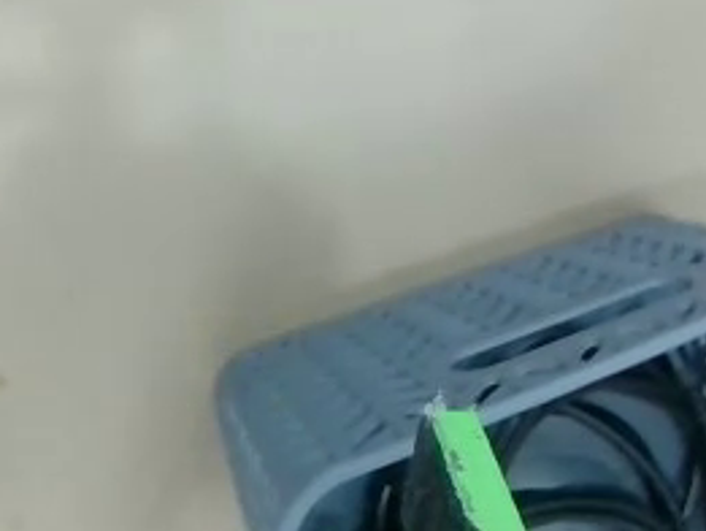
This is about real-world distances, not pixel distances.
Q1. distance between point (647, 386) and point (574, 367)?
A1. 163 mm.

Q2. Tell me the distance between the camera and point (31, 510).
A2. 336 mm.

Q3. Estimate the camera's range to point (704, 445).
A3. 409 mm.

Q4. Determine the additional camera distance of point (17, 478) over point (574, 367).
A4. 78 mm.

Q5. How far does point (507, 120) lie from the point of view of this shot?
A5. 365 mm.

Q6. Which of these is closer to the viewer: point (647, 386) or point (169, 207)?
A6. Point (169, 207).

